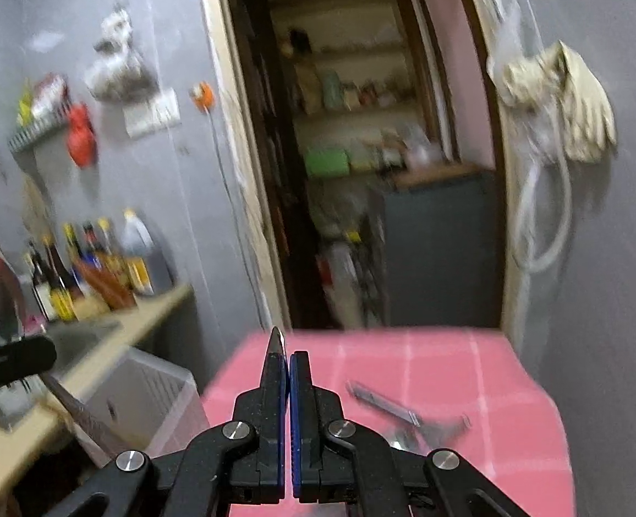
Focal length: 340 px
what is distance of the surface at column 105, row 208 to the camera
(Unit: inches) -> 34.9 inches
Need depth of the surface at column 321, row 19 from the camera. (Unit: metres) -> 1.790 metres
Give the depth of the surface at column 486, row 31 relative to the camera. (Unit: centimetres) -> 65.8 centimetres
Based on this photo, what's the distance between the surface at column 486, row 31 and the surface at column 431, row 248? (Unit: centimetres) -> 77.9 centimetres
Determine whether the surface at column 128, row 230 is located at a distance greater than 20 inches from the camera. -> yes
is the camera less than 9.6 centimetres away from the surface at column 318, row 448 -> yes
